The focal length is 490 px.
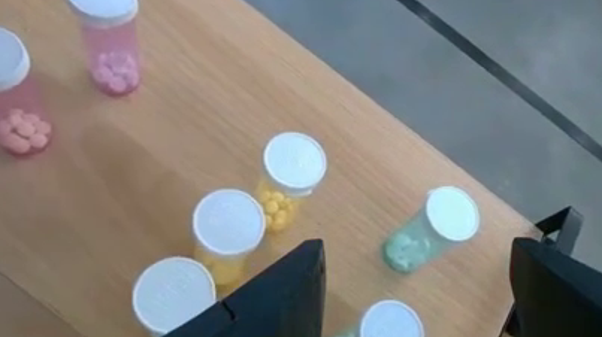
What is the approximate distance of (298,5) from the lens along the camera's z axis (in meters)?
1.70

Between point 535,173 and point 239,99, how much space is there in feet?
5.20

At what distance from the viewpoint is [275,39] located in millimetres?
314

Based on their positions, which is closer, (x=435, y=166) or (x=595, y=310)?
(x=595, y=310)

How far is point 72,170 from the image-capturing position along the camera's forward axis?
247 mm

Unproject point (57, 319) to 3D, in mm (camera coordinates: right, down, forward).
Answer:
(-100, 64, 219)

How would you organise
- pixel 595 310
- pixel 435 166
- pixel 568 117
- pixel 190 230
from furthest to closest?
1. pixel 568 117
2. pixel 435 166
3. pixel 190 230
4. pixel 595 310

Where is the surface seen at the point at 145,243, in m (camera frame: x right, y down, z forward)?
(-0.071, 0.035, 0.239)

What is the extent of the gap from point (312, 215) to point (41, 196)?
0.413 ft

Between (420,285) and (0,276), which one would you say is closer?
(0,276)

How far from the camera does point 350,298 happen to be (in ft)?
0.81

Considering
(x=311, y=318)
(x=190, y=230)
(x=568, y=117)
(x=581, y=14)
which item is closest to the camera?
(x=311, y=318)

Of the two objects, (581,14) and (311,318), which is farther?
(581,14)

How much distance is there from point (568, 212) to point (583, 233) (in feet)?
5.02

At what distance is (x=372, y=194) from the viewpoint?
276 millimetres

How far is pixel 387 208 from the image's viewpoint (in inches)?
10.80

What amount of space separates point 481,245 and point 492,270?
0.053 ft

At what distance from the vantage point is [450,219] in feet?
0.68

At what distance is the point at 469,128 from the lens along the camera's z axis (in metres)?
1.63

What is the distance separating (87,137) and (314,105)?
0.12m

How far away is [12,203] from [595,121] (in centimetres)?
205.3

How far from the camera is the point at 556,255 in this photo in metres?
0.09

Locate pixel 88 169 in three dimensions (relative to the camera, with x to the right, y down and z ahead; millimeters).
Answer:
(-99, 1, 249)
